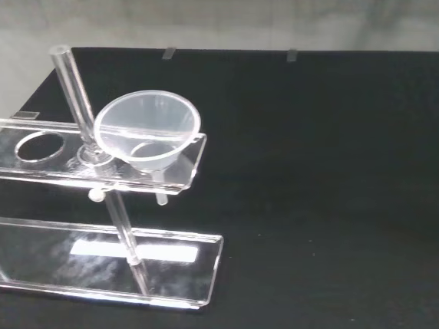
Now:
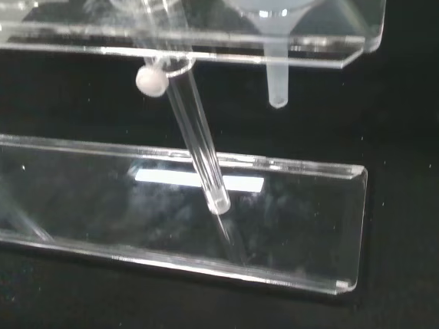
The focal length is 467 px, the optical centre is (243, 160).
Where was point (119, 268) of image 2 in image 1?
[70, 300]
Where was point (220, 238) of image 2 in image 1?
[133, 279]
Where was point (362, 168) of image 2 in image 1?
[221, 236]
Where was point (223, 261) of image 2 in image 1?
[134, 293]
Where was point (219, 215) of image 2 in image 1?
[133, 266]
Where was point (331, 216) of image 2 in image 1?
[200, 265]
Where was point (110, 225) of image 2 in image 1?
[64, 274]
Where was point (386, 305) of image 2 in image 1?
[223, 312]
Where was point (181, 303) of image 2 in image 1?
[108, 317]
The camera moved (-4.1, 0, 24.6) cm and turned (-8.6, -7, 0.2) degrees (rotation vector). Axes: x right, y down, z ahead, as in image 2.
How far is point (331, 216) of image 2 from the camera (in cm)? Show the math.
Same point in image 1: (200, 265)
Lens distortion: small
Corrected for the turn = (200, 265) rotated by (8.6, 7, -0.2) degrees = (258, 193)
Shift in x = 258 - 331 = -73 px
Pixels from centre = 258 - 243 = 15 px
Depth = (focal length * move right - pixels from centre * move ahead) / shift = (467 * (-4.1) - 15 * 24.6) / (-73) = (-1914.7 - 369) / (-73) = -2283.7 / (-73) = 31.3 cm
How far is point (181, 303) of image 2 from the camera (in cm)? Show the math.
Same point in image 1: (108, 317)
Lens distortion: small
Corrected for the turn = (108, 317) rotated by (8.6, 7, -0.2) degrees = (172, 239)
Shift in y = 239 - 303 = -64 px
Pixels from centre = 239 - 160 = 79 px
Depth = (focal length * move down - pixels from centre * move ahead) / shift = (467 * 0 - 79 * 24.6) / (-64) = (0 - 1943.4) / (-64) = -1943.4 / (-64) = 30.4 cm
